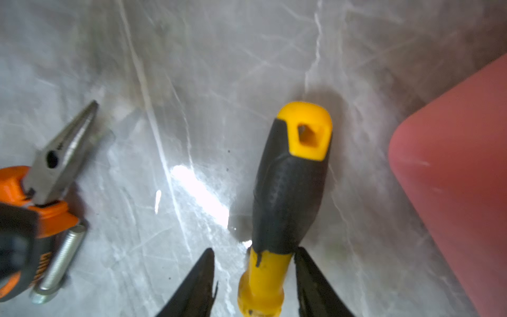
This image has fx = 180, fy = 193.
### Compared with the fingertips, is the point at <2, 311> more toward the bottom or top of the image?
bottom

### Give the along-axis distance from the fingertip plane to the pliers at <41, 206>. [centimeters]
roughly 2.6 cm

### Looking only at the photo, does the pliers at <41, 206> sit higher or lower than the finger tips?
higher

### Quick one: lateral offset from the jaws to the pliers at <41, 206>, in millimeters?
left: 130 mm

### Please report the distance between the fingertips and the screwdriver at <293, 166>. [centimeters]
roughly 5.4 cm

